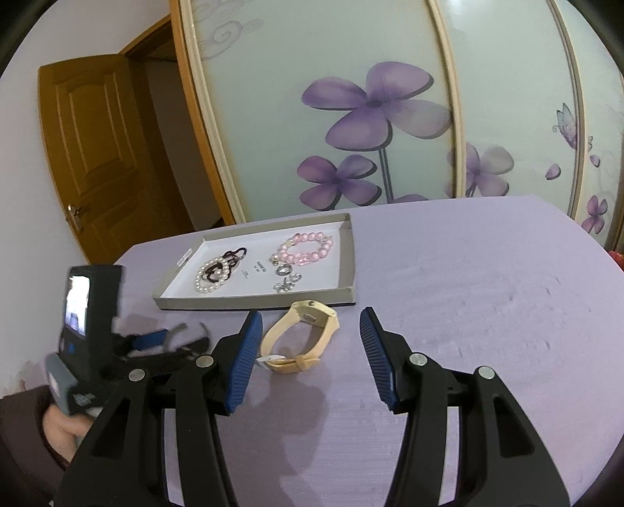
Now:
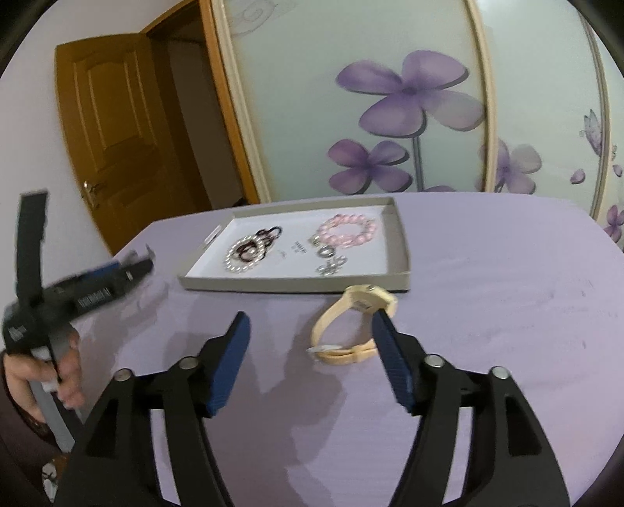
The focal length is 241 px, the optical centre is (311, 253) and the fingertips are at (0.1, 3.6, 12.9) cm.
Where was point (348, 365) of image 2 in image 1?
[295, 372]
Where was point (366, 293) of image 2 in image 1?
[309, 307]
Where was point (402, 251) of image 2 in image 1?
[350, 266]
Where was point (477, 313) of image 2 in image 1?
[427, 320]
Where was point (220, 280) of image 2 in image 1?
[190, 300]
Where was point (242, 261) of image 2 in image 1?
[210, 281]
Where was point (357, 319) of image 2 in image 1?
[306, 331]
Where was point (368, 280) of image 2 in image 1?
[315, 295]
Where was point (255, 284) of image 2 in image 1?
[220, 302]
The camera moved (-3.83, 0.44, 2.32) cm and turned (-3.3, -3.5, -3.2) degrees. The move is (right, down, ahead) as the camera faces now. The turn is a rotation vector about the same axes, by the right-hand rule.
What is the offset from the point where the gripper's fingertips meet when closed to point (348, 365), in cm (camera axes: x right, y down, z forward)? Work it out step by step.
Match in image 1: (295, 372)
Lens distortion: too large to triangulate
Depth by eye ~ 18.3 cm
Right of the camera ~ 3.1 cm
Down from the camera ~ 9.3 cm
Offset = (right, down, depth) - fingertips = (3.1, 9.3, 18.3) - (0.1, 3.6, 12.9) = (3.0, 5.7, 5.4) cm
Would closing now pinch that exact spot? no
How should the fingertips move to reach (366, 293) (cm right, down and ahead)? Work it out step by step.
Match in image 1: (309, 307)
Lens distortion: small
With the camera's turn undone = (309, 307) rotated by (3.3, 3.5, 3.2) degrees = (321, 293)
Shift in x = 321 - 366 = -45 px
Pixels from centre = 321 - 311 = 10 px
Depth = (focal length * move right - pixels from centre * move ahead) / shift = (241 * (-3.83) - 10 * 2.32) / (-45) = (-923.03 - 23.2) / (-45) = -946.23 / (-45) = 21.0 cm
Right of the camera ~ 4.9 cm
Down from the camera ~ 3.6 cm
Offset = (right, down, depth) - fingertips = (4.9, 3.6, 21.0) - (0.1, 3.6, 12.9) = (4.8, 0.0, 8.1) cm
Would closing now pinch that exact spot? no
